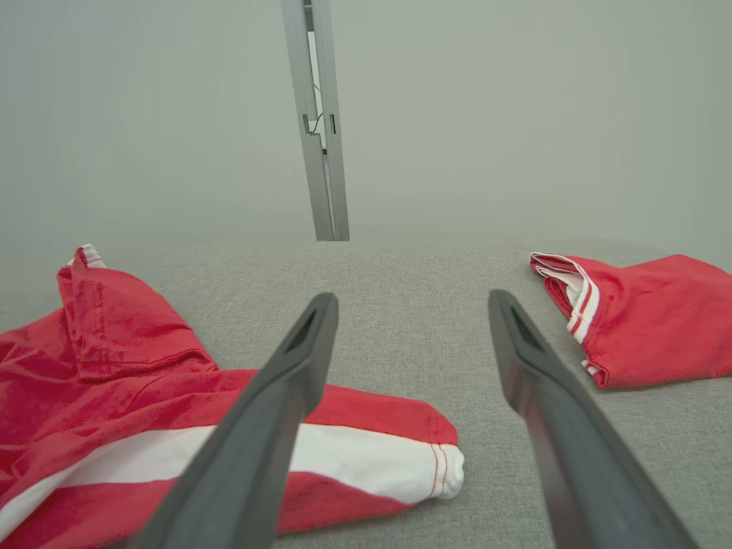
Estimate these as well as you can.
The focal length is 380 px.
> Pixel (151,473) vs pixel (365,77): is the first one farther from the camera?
no
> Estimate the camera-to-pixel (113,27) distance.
I'd estimate 69.5 centimeters.
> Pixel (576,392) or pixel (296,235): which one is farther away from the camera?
Pixel (296,235) is deeper.
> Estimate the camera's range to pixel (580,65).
That's 62.3 centimeters.
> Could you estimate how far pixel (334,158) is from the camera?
That's 76.1 centimeters.
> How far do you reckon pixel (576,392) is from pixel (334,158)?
Approximately 74.4 centimeters.
